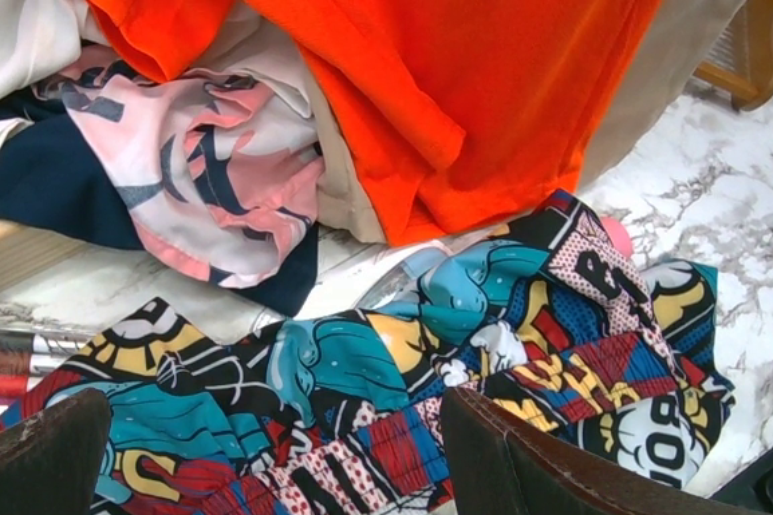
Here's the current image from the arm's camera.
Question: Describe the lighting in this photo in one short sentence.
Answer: The scene is brightly and fairly evenly lit.

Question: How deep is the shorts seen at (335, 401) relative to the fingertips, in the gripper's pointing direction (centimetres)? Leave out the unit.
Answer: 8.6

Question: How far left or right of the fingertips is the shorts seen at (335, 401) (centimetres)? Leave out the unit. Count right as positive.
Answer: +2.4

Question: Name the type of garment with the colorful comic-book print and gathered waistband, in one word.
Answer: Shorts

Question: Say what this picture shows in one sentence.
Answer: Dark gripper fingers reach toward a comic-print garment lying on a white marble-patterned surface, with orange, beige, navy and pink-patterned fabrics piled behind it.

